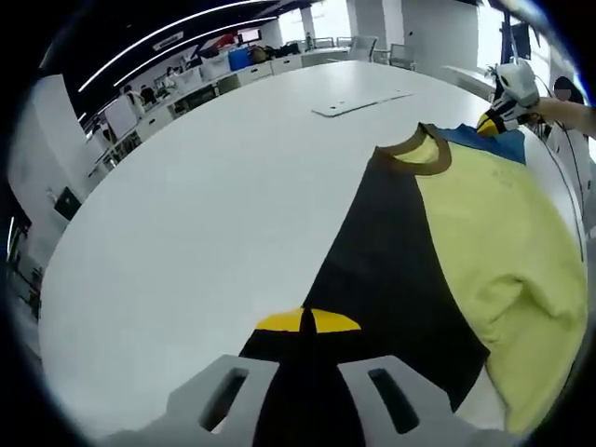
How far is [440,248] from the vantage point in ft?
0.422

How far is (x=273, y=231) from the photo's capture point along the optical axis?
168mm

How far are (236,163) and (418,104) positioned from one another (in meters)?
0.388

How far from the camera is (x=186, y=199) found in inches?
8.64

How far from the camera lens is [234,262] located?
155 mm

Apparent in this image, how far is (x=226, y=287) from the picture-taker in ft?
0.465

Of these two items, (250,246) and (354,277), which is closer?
(354,277)

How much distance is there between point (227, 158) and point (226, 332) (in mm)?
232

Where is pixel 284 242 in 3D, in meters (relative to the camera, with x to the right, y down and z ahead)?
(-0.018, 0.014, 0.159)

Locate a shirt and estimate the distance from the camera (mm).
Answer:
(466, 233), 131 mm

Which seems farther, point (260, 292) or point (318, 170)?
point (318, 170)

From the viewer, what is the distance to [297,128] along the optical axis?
283 mm

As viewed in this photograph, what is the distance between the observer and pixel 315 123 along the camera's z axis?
284 millimetres

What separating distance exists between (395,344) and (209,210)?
21.1cm

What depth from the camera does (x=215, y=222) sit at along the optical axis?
0.186m

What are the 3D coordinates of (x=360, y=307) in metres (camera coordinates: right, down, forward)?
(0.035, 0.053, 0.115)

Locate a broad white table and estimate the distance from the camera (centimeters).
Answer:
[215,213], 19.4 centimeters

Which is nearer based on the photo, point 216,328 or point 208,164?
point 216,328

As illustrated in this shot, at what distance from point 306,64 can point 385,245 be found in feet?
11.476
